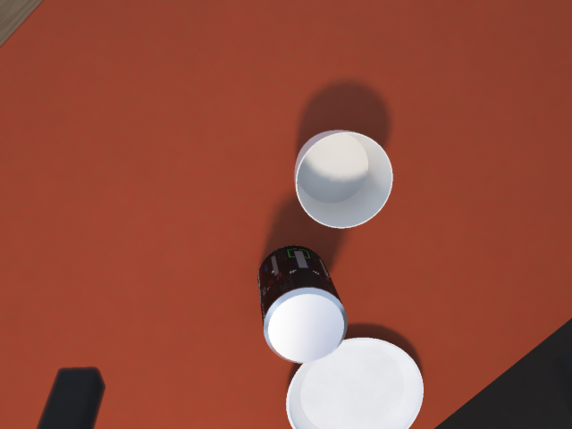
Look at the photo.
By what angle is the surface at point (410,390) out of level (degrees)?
roughly 35 deg

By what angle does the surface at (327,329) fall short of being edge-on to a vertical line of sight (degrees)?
roughly 90 deg

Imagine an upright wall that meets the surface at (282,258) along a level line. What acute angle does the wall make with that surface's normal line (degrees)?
roughly 90 deg

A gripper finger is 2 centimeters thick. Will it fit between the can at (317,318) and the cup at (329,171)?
yes

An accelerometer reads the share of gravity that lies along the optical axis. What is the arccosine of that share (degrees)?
roughly 18 deg

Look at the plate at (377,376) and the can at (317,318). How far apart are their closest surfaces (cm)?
roughly 5 centimeters

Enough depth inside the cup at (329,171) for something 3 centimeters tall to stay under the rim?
yes

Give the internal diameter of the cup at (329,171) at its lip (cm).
roughly 9 centimeters

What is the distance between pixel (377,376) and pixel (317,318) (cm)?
roughly 19 centimeters

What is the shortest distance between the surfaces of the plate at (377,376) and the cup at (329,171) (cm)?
roughly 15 centimeters

